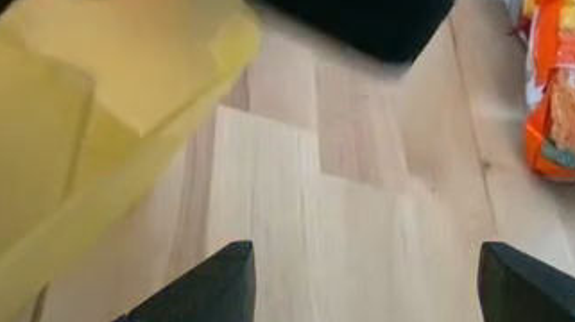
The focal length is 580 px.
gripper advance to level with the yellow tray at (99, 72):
10 cm
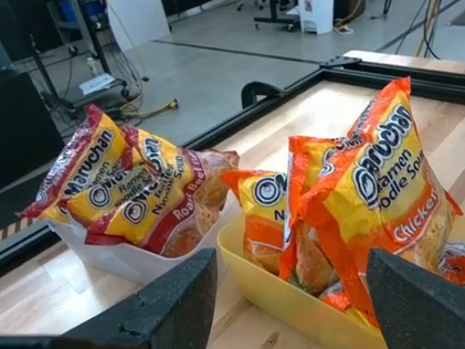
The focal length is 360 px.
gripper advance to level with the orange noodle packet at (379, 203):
9 cm
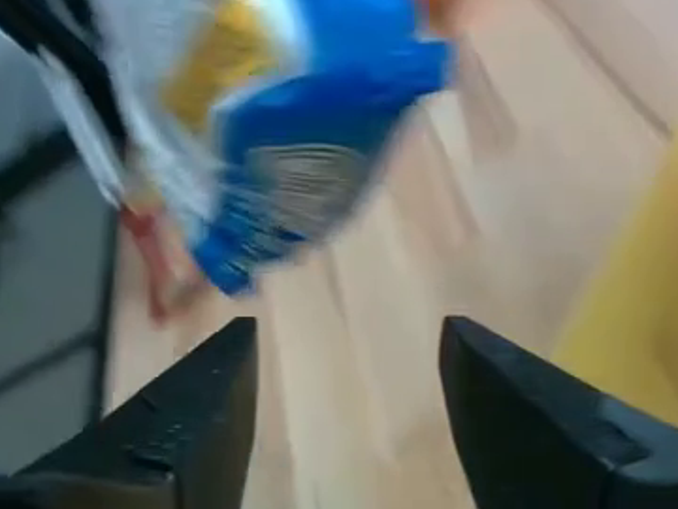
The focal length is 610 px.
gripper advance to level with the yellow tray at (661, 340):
13 cm
